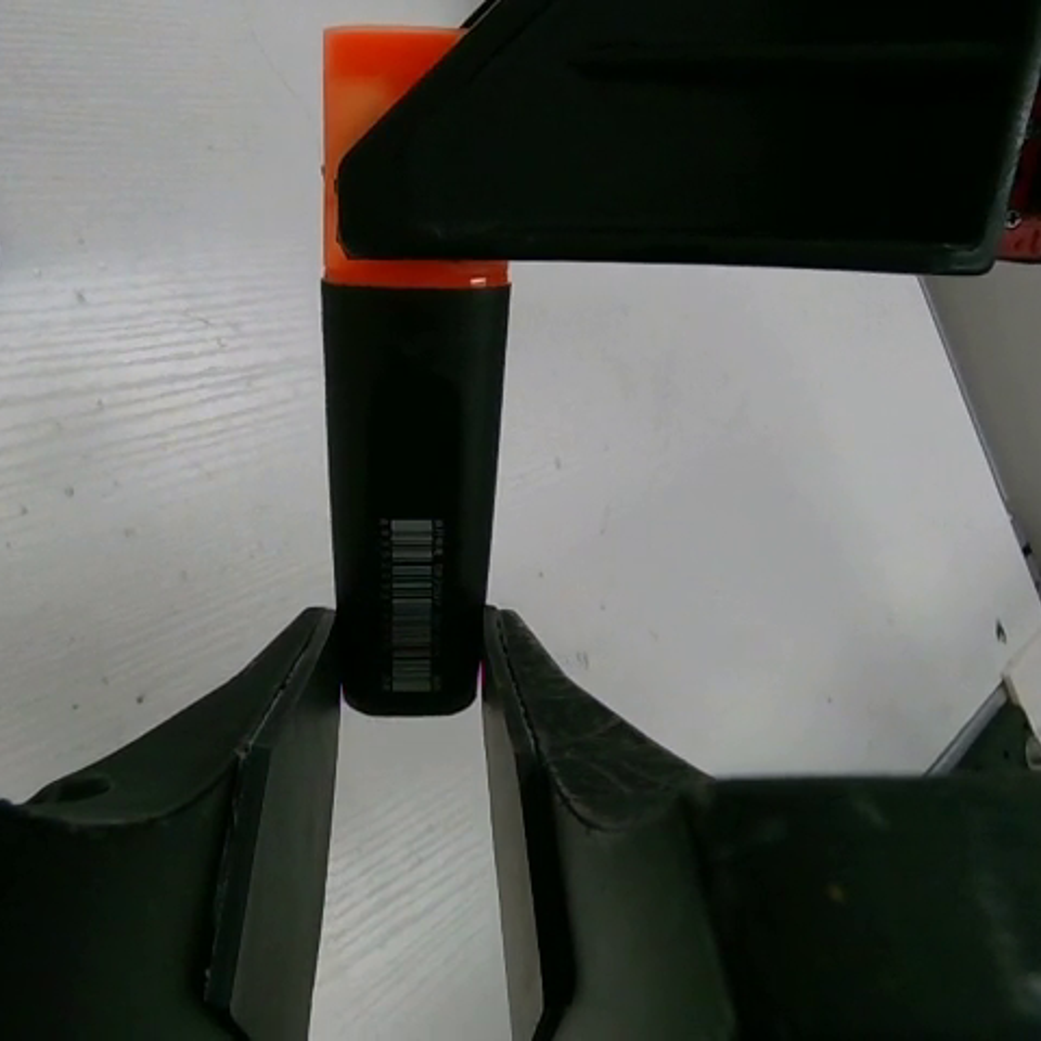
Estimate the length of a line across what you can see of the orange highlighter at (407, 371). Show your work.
True span ≈ 2.6 cm
Endpoints: (326, 371), (502, 371)
Apparent span = 502 − 326 = 176 px
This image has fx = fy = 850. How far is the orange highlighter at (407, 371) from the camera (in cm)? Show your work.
Distance = focal length × true span ÷ apparent span = 850 × 2.6 ÷ 176 = 12.6 cm
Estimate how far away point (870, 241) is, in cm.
10.0
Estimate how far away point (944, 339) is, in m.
0.651
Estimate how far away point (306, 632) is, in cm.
12.7
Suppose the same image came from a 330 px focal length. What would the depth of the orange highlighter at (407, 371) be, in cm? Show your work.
Distance = focal length × true span ÷ apparent span = 330 × 2.6 ÷ 176 = 4.9 cm
